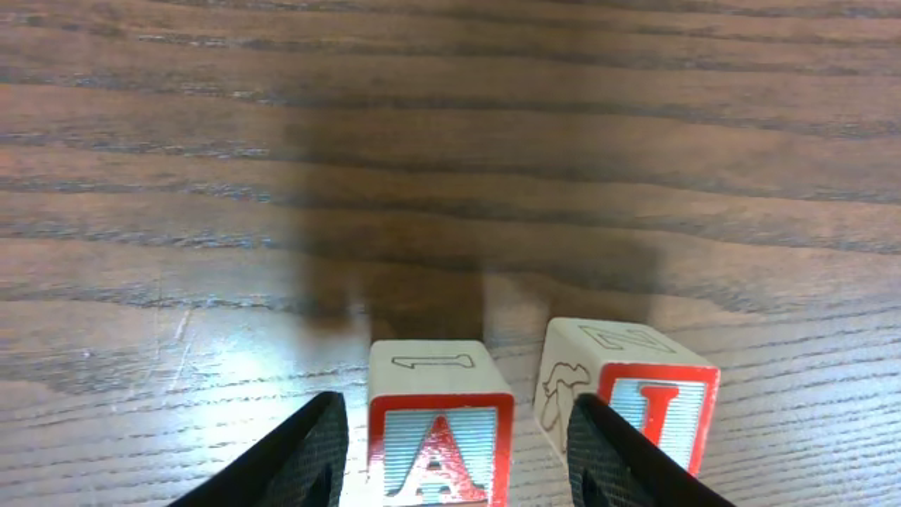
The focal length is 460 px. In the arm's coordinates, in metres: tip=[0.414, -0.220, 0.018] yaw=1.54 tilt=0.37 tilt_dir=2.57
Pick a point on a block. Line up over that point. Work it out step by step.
Block: pixel (439, 413)
Going straight down, the gripper lands at: (449, 416)
Offset right in the picture ≈ -0.003 m
Offset up in the picture ≈ 0.003 m
Picture right, in the arm's axes = (cos(yaw), sin(yaw)) = (cos(1.54), sin(1.54)) = (0.031, 1.000)
Picture up, in the arm's axes = (-sin(yaw), cos(yaw)) = (-1.000, 0.031)
Move = offset right × picture right + offset up × picture up = -0.003 × (0.031, 1.000) + 0.003 × (-1.000, 0.031) = (-0.003, -0.003) m
New position = tip + move = (0.414, -0.220) + (-0.003, -0.003) = (0.411, -0.223) m
Length of the move = √((-0.003)² + (-0.003)²) = 0.004 m
Lined up already (within 0.02 m)? 0.004 < 0.02, so yes
